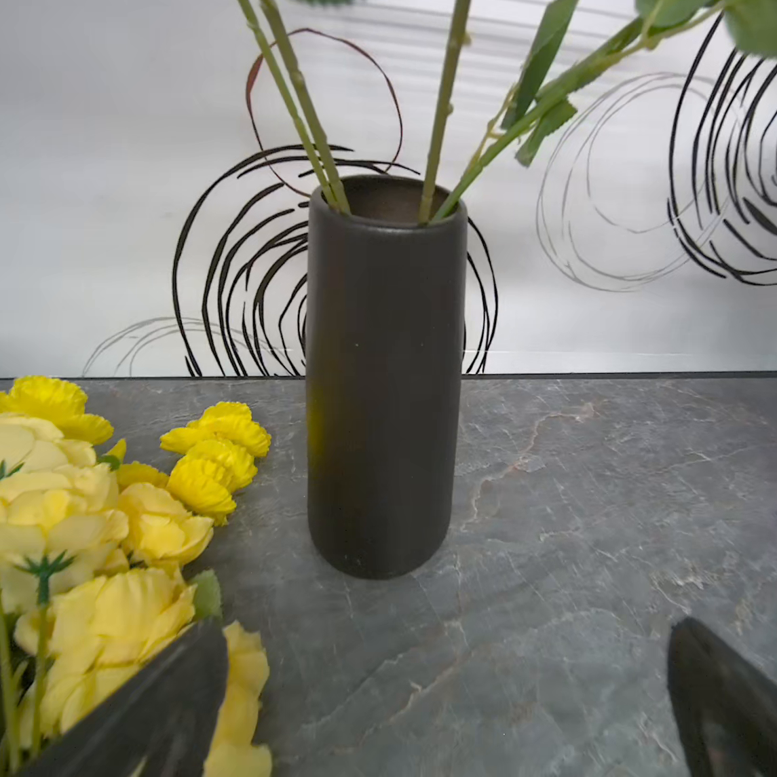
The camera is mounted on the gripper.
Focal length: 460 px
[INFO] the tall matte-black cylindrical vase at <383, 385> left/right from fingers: left by 3.1 cm
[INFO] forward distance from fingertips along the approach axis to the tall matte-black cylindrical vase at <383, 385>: 12.7 cm
